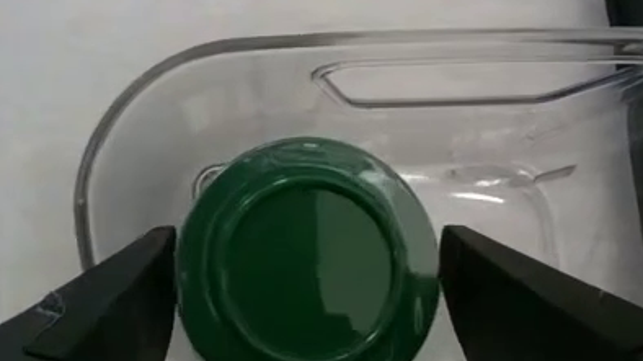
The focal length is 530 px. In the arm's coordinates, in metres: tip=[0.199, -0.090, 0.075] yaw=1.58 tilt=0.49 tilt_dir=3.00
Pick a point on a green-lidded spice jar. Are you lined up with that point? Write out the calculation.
Green-lidded spice jar: pixel (304, 296)
Where the gripper would land: (321, 256)
Gap right in the image ~ -0.006 m
Gap up in the image ~ -0.005 m
Image right, in the arm's axes = (cos(yaw), sin(yaw)) = (cos(1.58), sin(1.58)) = (-0.009, 1.000)
Image up, in the arm's axes = (-sin(yaw), cos(yaw)) = (-1.000, -0.009)
Move = gap right * image right + gap up * image up = -0.006 * (-0.009, 1.000) + (-0.005) * (-1.000, -0.009) = (0.005, -0.006) m
Goal = tip + move = (0.199, -0.090) + (0.005, -0.006) = (0.204, -0.096) m
Length of the move = sqrt(0.005**2 + (-0.006)**2) = 0.008 m
Lined up (within 0.02 m)? 0.008 < 0.02, so yes
